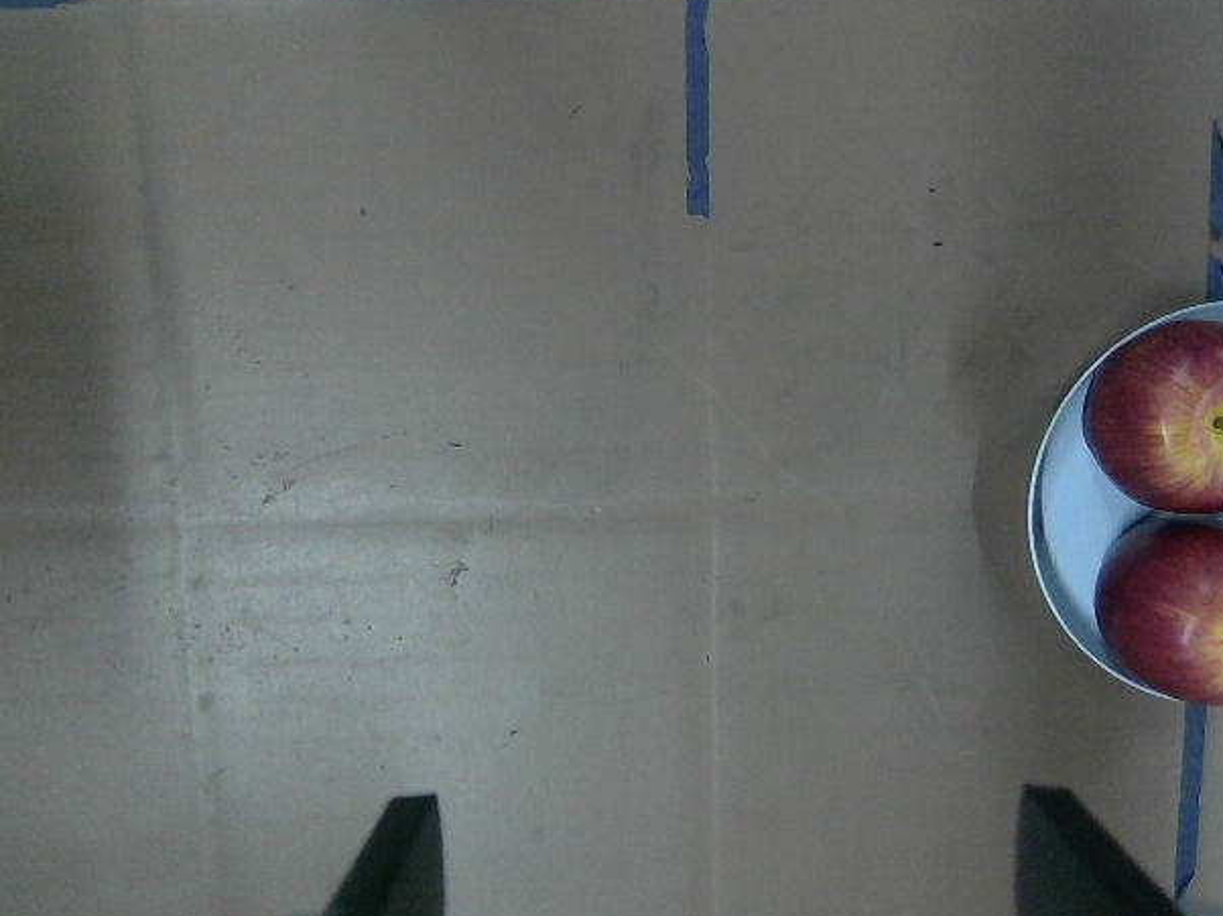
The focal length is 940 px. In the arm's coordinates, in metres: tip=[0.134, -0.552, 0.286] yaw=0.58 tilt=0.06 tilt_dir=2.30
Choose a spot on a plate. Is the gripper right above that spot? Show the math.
Plate: pixel (1081, 512)
Going straight down, the gripper lands at: (687, 564)
Offset right in the image ≈ 0.180 m
Offset up in the image ≈ 0.022 m
Image right, in the arm's axes = (cos(yaw), sin(yaw)) = (cos(0.58), sin(0.58)) = (0.836, 0.548)
Image up, in the arm's axes = (-sin(yaw), cos(yaw)) = (-0.548, 0.836)
Move = offset right · image right + offset up · image up = 0.180 · (0.836, 0.548) + 0.022 · (-0.548, 0.836) = (0.138, 0.117) m
Goal = tip + move = (0.134, -0.552) + (0.138, 0.117) = (0.272, -0.435) m
Length of the move = √(0.138² + 0.117²) = 0.181 m
Lined up (within 0.02 m)? 0.181 ≥ 0.02, so no
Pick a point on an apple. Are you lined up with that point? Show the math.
Apple: pixel (1193, 403)
Going straight down, the gripper lands at: (687, 564)
Offset right in the image ≈ 0.195 m
Offset up in the image ≈ 0.070 m
Image right, in the arm's axes = (cos(yaw), sin(yaw)) = (cos(0.58), sin(0.58)) = (0.836, 0.548)
Image up, in the arm's axes = (-sin(yaw), cos(yaw)) = (-0.548, 0.836)
Move = offset right · image right + offset up · image up = 0.195 · (0.836, 0.548) + 0.070 · (-0.548, 0.836) = (0.125, 0.165) m
Goal = tip + move = (0.134, -0.552) + (0.125, 0.165) = (0.259, -0.387) m
Length of the move = √(0.125² + 0.165²) = 0.207 m
Lined up (within 0.02 m)? 0.207 ≥ 0.02, so no
